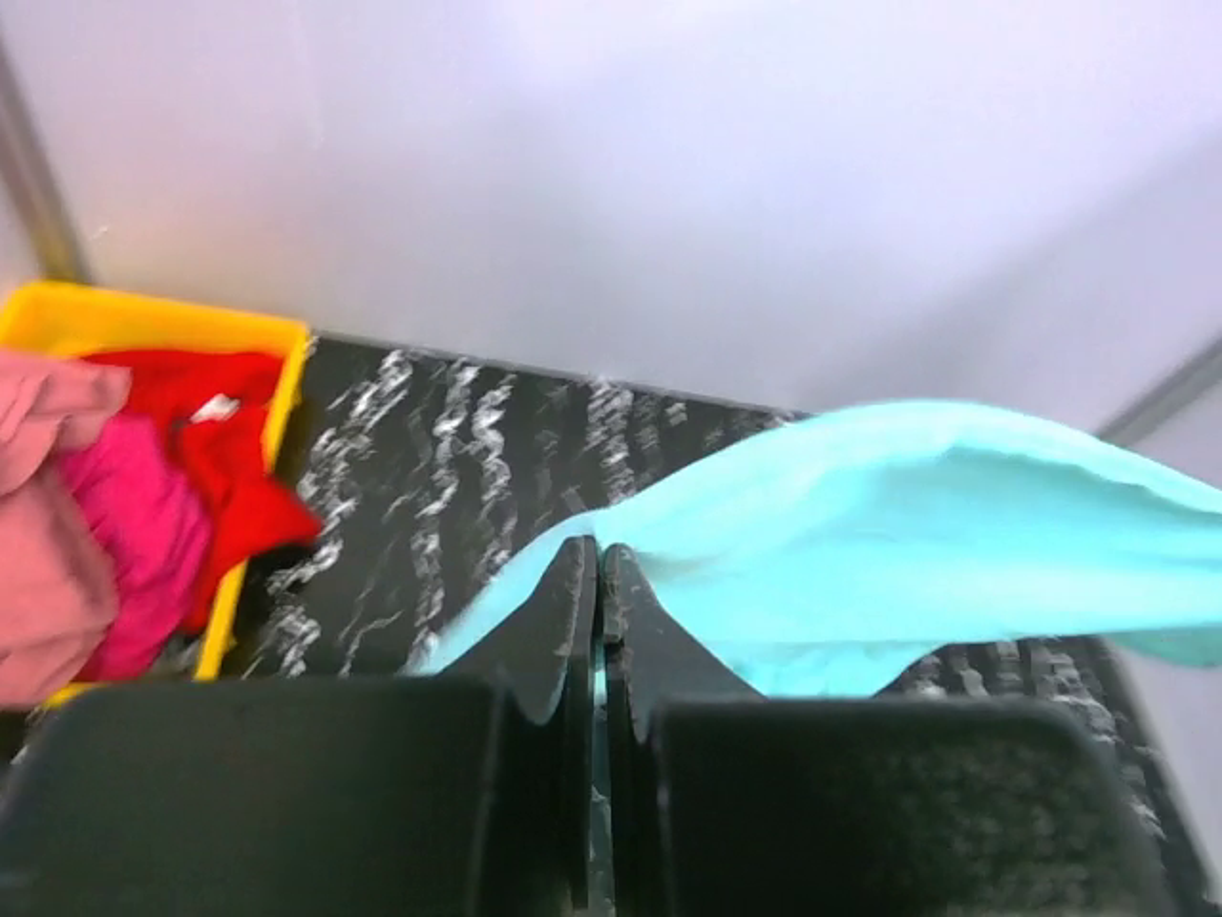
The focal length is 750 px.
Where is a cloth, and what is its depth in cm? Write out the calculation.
Location: (142, 511)
Opposite edges: (123, 415), (151, 663)
Size in pixels = √((151 - 123)² + (663 - 415)²) = 250 px
Actual size ≈ 19.4 cm
Distance from the camera = focal length × actual size / size in pixels = 750 × 19.4 / 250 = 58.2 cm
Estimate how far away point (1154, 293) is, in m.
0.777
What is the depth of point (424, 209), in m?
0.665
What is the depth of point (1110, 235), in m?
0.715
